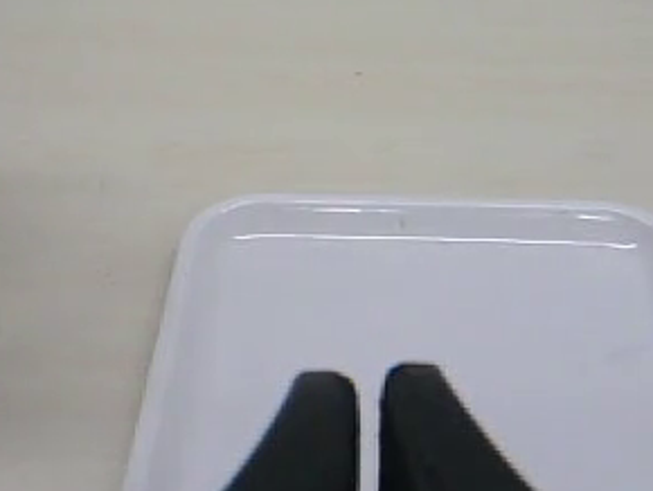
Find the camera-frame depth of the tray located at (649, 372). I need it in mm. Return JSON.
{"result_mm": 391}

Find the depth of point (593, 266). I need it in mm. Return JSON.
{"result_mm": 435}

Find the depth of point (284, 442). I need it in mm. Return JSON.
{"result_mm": 97}

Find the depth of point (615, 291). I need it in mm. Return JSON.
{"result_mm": 424}

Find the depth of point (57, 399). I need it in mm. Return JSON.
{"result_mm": 379}

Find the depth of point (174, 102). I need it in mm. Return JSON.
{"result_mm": 534}

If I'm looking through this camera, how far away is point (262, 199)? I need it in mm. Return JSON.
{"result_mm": 453}

